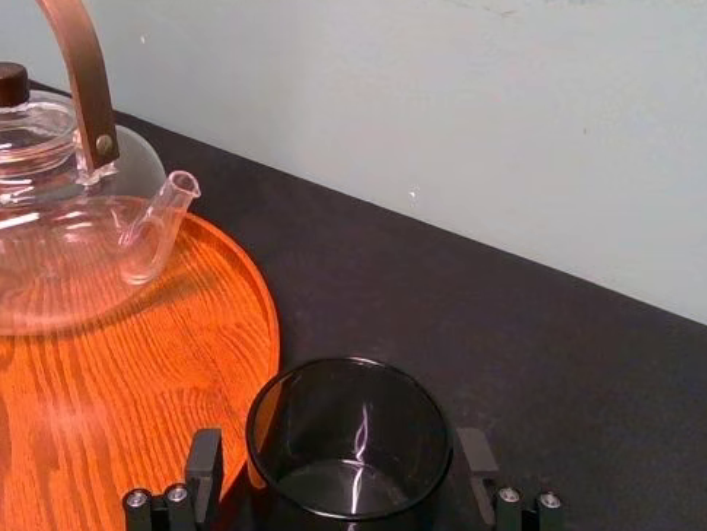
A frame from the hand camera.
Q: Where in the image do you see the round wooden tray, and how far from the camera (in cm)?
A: (24, 412), 24 centimetres
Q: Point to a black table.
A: (607, 397)
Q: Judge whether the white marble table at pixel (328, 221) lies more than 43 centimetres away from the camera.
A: Not visible.
